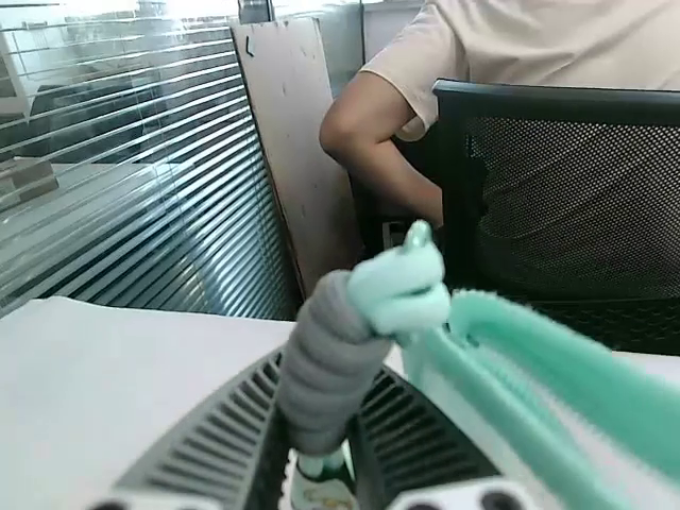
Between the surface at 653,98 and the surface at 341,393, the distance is 21 in.
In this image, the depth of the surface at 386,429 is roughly 4 in.
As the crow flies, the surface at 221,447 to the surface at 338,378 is 1 in.
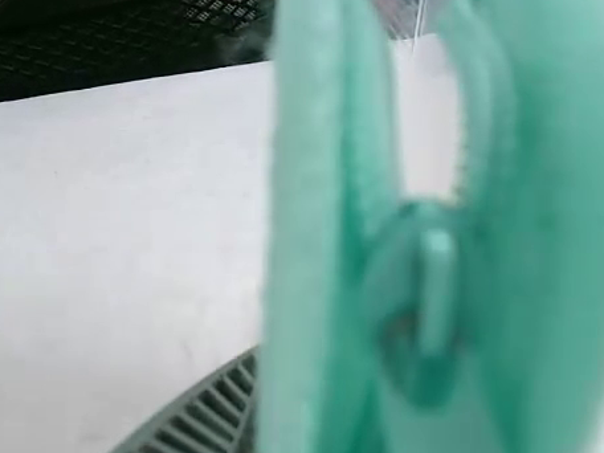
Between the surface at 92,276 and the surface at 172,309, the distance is 2 in.
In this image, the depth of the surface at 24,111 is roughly 16 in.
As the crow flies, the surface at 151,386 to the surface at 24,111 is 9 in.
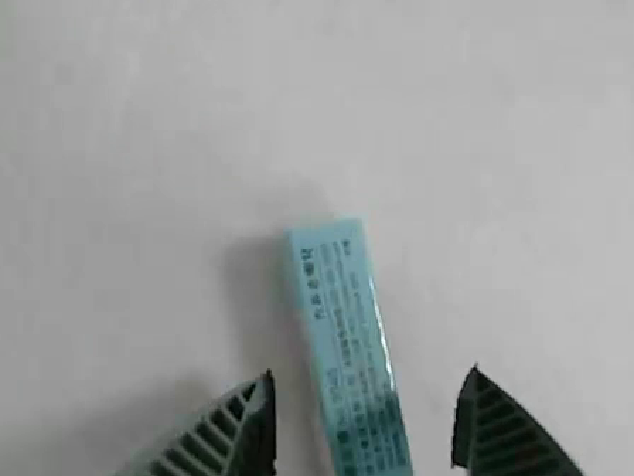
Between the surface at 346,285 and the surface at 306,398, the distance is 1 in.
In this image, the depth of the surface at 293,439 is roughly 5 in.
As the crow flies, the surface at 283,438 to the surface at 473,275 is 2 in.
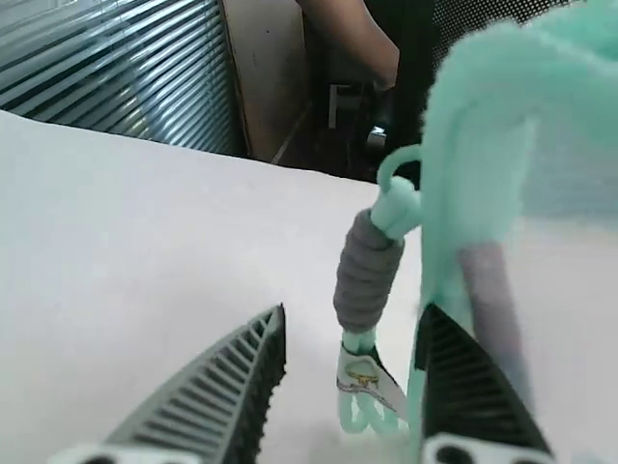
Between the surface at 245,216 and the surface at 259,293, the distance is 3 in.
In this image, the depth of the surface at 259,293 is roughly 11 in.
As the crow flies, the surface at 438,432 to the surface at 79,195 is 14 in.
